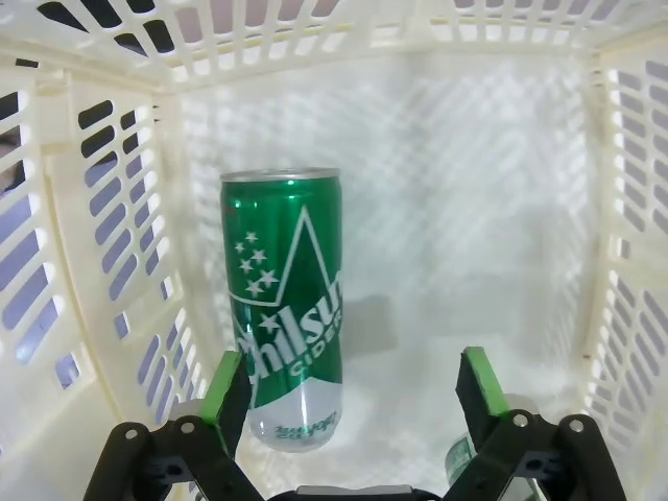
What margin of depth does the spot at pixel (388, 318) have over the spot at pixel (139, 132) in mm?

45

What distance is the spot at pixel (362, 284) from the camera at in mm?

196

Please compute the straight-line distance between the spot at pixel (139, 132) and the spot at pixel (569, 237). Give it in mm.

227

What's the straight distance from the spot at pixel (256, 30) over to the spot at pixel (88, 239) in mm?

99

